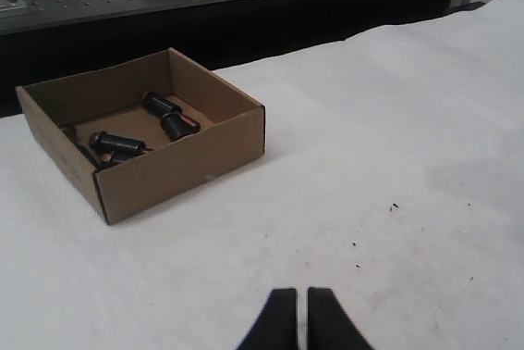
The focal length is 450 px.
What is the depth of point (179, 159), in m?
0.344
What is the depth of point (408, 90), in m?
0.531
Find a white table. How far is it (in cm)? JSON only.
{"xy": [443, 274], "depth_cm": 31.6}
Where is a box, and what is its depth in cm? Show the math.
Pixel: (176, 167)
Opposite edges: (53, 161), (227, 81)
Span in pixels = √((227 - 53)² + (161 - 81)²) = 192 px
Actual span ≈ 15.7 cm
Distance = focal length × actual span / span in pixels = 450 × 15.7 / 192 = 36.8 cm
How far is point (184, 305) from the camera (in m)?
0.284
